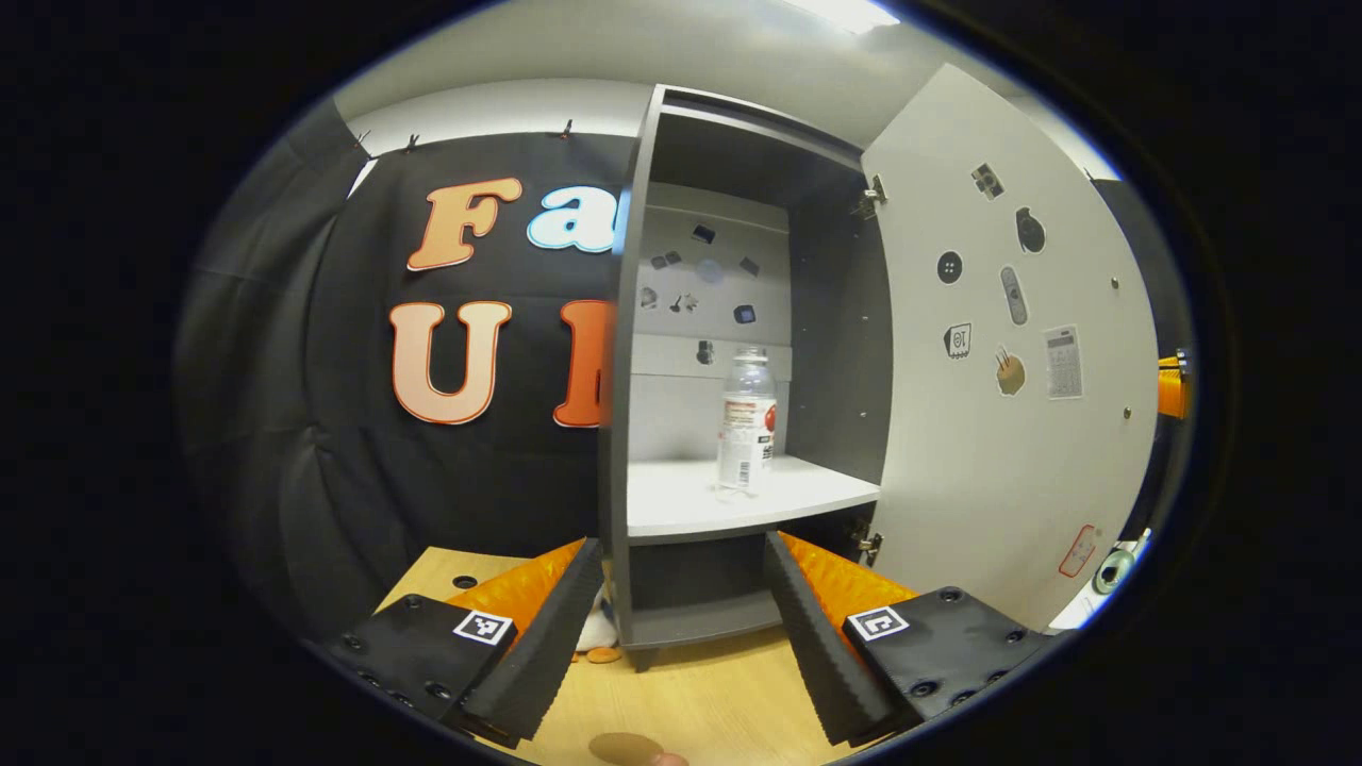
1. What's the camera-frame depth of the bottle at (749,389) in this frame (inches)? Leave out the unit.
14.3
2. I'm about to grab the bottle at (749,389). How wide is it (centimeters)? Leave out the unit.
6.0
